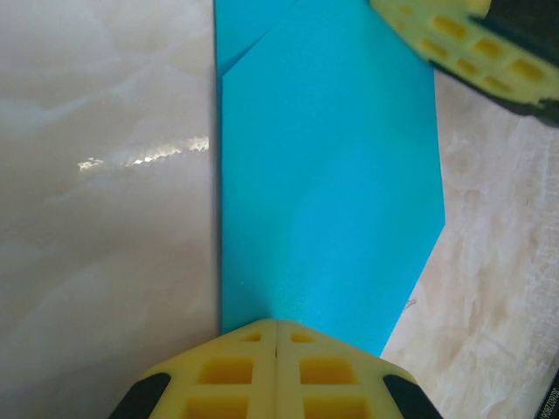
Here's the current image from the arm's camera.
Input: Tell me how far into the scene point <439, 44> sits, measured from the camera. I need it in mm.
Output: It's 101 millimeters away.
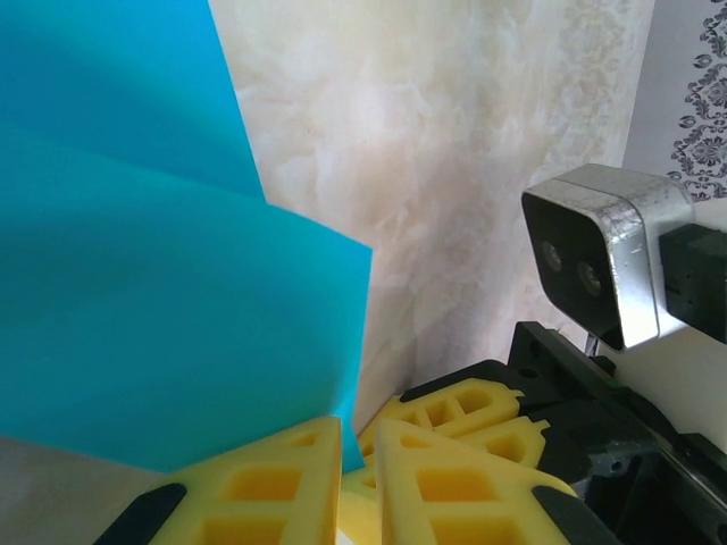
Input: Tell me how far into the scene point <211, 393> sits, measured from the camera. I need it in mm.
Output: It's 72 millimeters away.
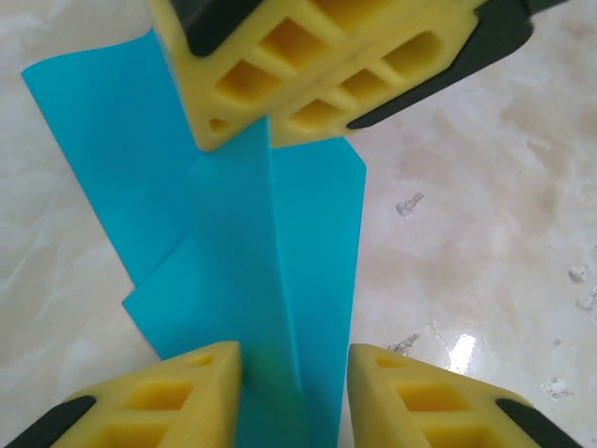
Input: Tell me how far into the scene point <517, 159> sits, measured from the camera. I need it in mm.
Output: It's 161 millimeters away.
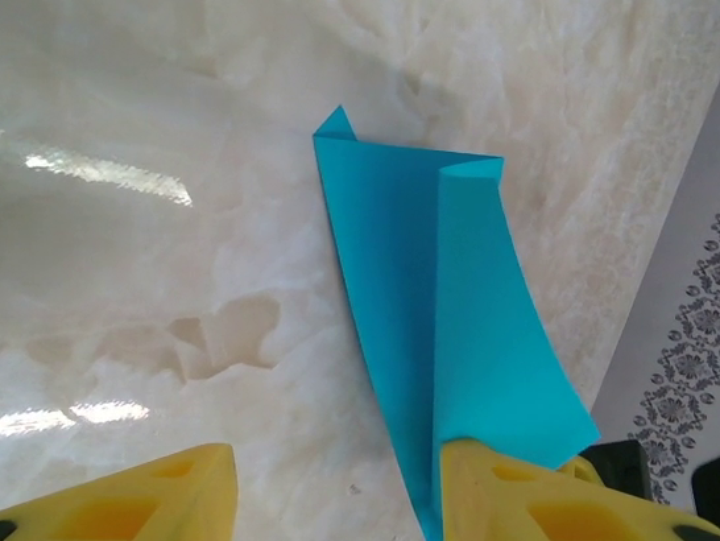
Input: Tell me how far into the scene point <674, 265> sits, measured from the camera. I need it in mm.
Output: It's 669 millimeters away.
